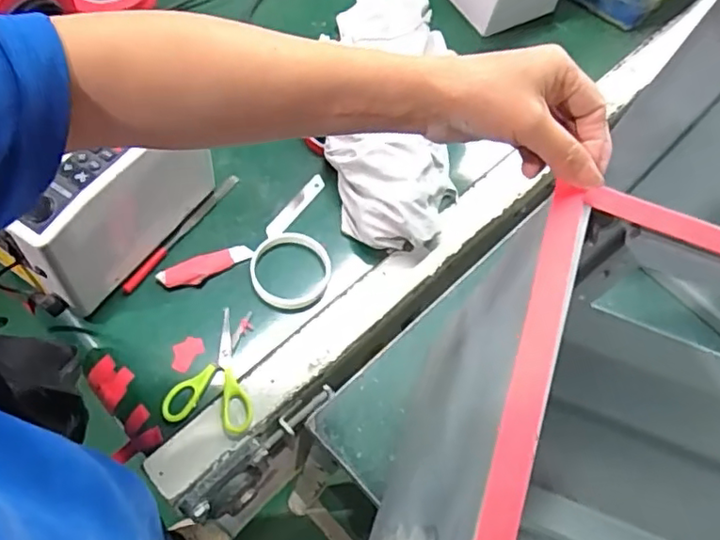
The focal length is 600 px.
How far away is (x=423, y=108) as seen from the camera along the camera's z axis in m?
0.322

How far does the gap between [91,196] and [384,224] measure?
0.951 ft

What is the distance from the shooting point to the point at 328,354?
60.0 centimetres

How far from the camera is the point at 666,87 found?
0.563 m

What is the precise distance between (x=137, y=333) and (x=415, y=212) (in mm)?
307

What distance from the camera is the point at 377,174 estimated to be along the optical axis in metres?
0.644

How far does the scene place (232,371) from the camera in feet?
1.899

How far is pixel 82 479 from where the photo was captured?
379 mm

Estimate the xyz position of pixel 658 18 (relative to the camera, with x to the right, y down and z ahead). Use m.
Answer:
(0.441, -0.374, 0.925)

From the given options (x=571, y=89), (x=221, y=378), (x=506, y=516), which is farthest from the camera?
(x=221, y=378)

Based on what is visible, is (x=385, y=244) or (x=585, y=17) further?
(x=585, y=17)

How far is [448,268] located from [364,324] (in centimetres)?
12.6

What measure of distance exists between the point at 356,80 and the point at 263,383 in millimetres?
349

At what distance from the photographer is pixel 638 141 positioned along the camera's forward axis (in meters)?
0.612

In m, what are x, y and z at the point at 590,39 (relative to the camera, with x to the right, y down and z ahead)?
(0.343, -0.344, 0.924)

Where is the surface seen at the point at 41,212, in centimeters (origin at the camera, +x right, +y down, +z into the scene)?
(-26.3, -4.8, 48.1)

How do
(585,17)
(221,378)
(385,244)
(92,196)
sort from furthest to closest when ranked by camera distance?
(585,17) → (385,244) → (221,378) → (92,196)

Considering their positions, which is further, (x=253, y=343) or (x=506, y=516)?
(x=253, y=343)

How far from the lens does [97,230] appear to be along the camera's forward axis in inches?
20.94

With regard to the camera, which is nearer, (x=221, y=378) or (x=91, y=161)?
(x=91, y=161)

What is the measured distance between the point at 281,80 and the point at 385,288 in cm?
36.1

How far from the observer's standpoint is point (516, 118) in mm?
308

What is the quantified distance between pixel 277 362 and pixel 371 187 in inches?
8.25
